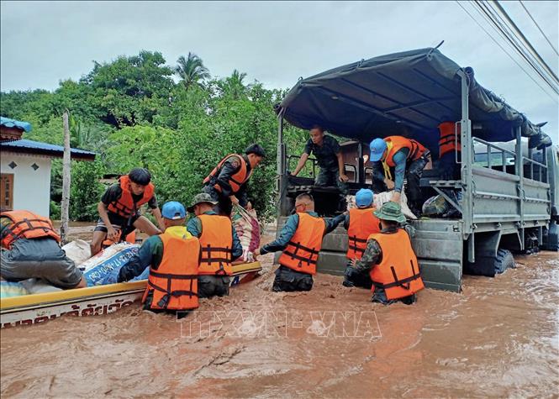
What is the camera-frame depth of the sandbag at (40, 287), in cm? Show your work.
Edge pixels: (25, 289), (61, 289)
True span across the line of sight ≈ 18.2 cm
Span in the image = 61 - 25 = 36 px
Focal length ≈ 420 px
Distance = focal length * true span / span in the image = 420 * 18.2 / 36 = 212.3 cm
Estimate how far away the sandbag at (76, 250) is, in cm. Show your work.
Edge pixels: (71, 240), (85, 260)
True span across the line of sight ≈ 26.4 cm
Span in the image = sqrt((85 - 71)^2 + (260 - 240)^2) = 24 px
Distance = focal length * true span / span in the image = 420 * 26.4 / 24 = 462.0 cm
